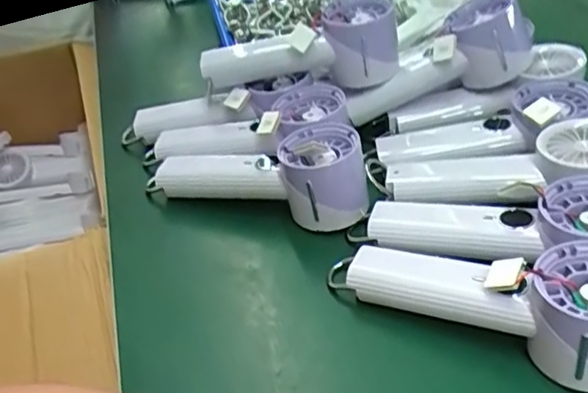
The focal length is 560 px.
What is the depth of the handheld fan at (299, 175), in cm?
45.5
